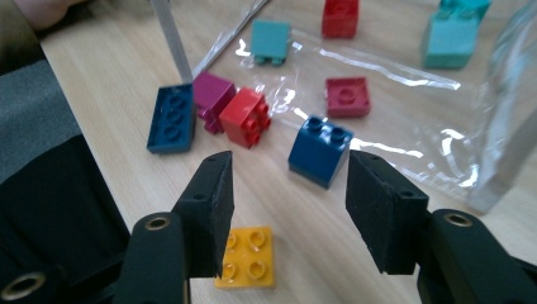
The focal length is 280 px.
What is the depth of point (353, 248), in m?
0.165
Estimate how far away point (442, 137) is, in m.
0.195
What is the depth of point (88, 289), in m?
0.059
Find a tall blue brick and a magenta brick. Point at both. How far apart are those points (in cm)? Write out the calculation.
Tall blue brick: at (319, 152), depth ≈ 17.5 cm
Magenta brick: at (215, 91), depth ≈ 20.4 cm
Difference across the image ≈ 8.5 cm
Depth difference = 20.4 - 17.5 = 2.9 cm
Total distance = √(difference across the image² + depth difference²) = √(8.5² + 2.9²) = 9.0 cm
